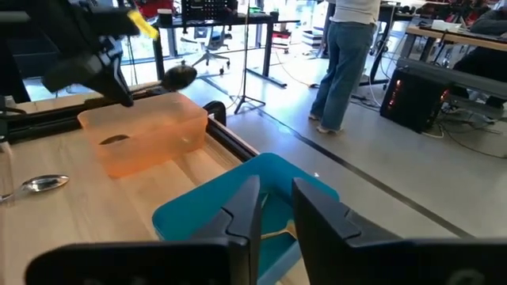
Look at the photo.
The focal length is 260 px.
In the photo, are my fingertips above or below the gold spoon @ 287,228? In the photo, the fingertips are above the gold spoon @ 287,228.
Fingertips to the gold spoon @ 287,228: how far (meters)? About 0.236 meters from the gold spoon @ 287,228.
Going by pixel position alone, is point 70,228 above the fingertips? No.
